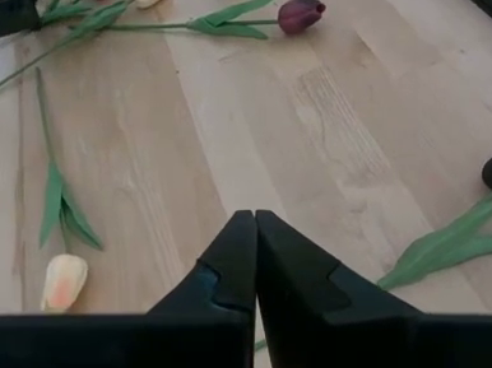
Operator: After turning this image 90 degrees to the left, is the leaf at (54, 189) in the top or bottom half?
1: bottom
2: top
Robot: 1: bottom
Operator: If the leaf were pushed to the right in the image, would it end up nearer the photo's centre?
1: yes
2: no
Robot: 1: yes
